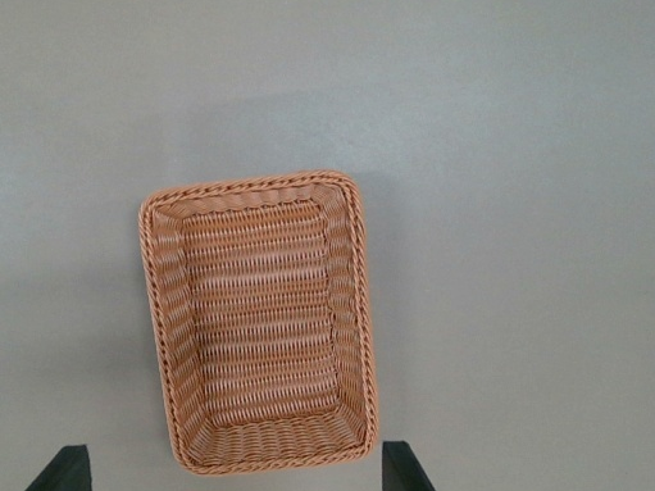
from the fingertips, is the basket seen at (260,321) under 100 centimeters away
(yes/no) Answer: yes
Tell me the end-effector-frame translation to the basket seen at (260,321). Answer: right: 0.4 centimeters, down: 5.3 centimeters, forward: 44.1 centimeters
